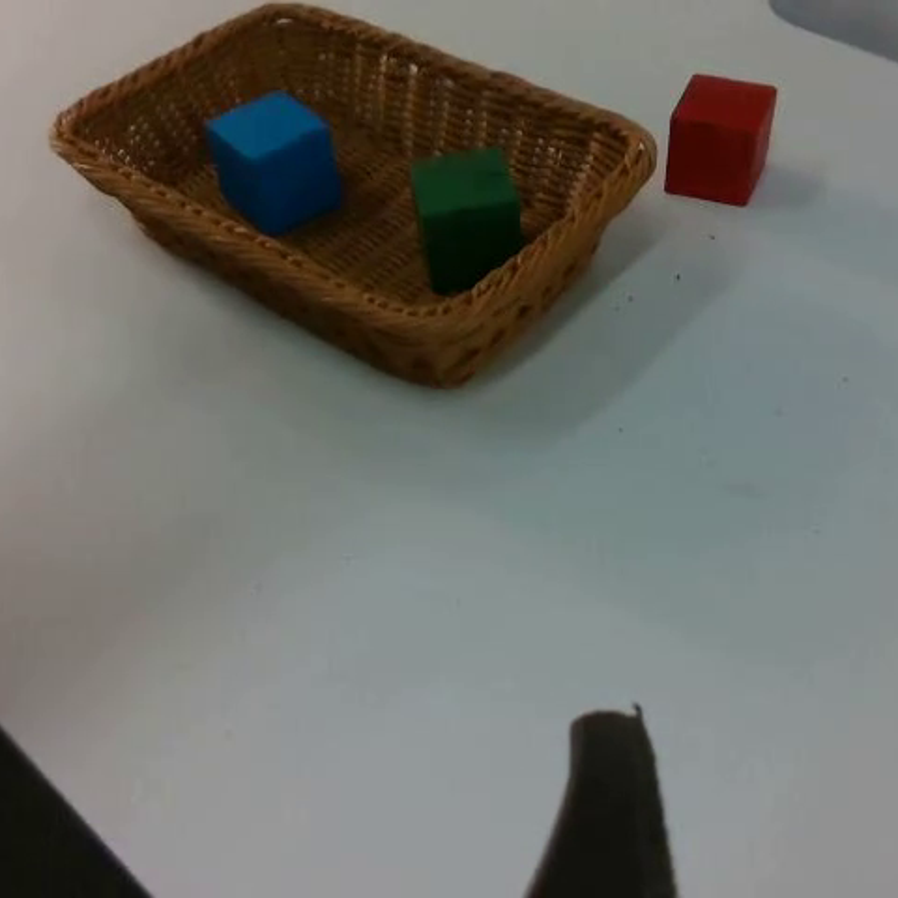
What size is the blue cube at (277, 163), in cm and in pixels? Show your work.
Actual span ≈ 6.9 cm
Opposite edges: (251, 101), (301, 222)
Apparent span = sqrt((301 - 251)^2 + (222 - 101)^2) = 131 px
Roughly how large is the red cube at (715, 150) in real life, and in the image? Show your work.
Actual span ≈ 6.6 cm
Opposite edges: (708, 198), (728, 78)
Apparent span = sqrt((728 - 708)^2 + (198 - 78)^2) = 122 px
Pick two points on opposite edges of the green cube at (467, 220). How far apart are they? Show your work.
Actual span ≈ 5.0 cm
Opposite edges: (419, 229), (519, 211)
Apparent span = sqrt((519 - 419)^2 + (229 - 211)^2) = 102 px
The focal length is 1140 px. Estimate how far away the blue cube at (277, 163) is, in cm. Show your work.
Distance from the camera = focal length * actual span / apparent span = 1140 * 6.9 / 131 = 60.0 cm
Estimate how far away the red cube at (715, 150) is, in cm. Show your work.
Distance from the camera = focal length * actual span / apparent span = 1140 * 6.6 / 122 = 61.7 cm
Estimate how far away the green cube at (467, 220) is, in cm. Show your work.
Distance from the camera = focal length * actual span / apparent span = 1140 * 5.0 / 102 = 55.9 cm
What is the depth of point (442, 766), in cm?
42.8
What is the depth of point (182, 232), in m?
0.57
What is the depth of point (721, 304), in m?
0.60
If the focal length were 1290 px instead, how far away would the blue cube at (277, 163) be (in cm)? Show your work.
Distance from the camera = focal length * actual span / apparent span = 1290 * 6.9 / 131 = 67.9 cm
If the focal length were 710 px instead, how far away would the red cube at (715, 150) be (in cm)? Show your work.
Distance from the camera = focal length * actual span / apparent span = 710 * 6.6 / 122 = 38.4 cm
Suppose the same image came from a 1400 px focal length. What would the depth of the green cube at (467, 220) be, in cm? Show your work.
Distance from the camera = focal length * actual span / apparent span = 1400 * 5.0 / 102 = 68.6 cm
